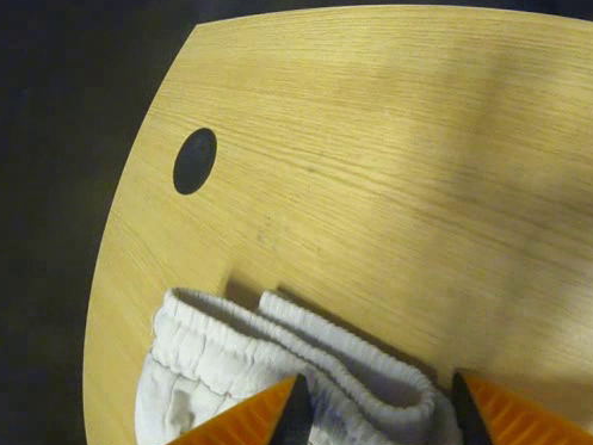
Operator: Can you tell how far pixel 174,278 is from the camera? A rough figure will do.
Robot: 27 centimetres
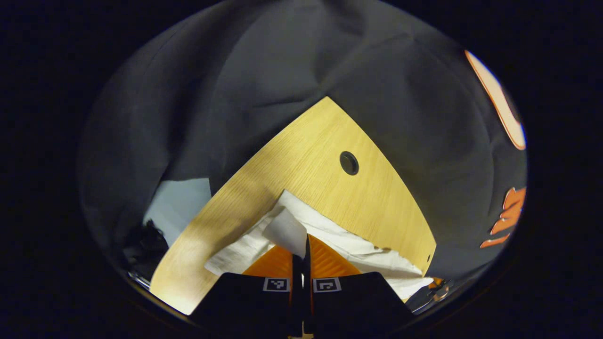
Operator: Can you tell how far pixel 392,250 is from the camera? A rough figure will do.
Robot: 28 centimetres
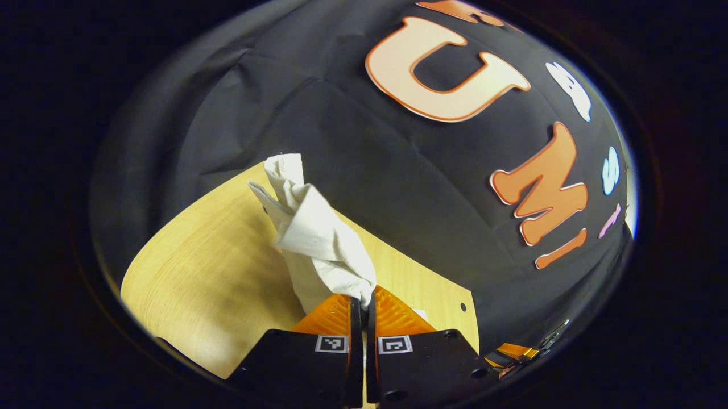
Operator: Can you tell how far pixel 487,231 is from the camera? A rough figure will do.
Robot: 46 centimetres
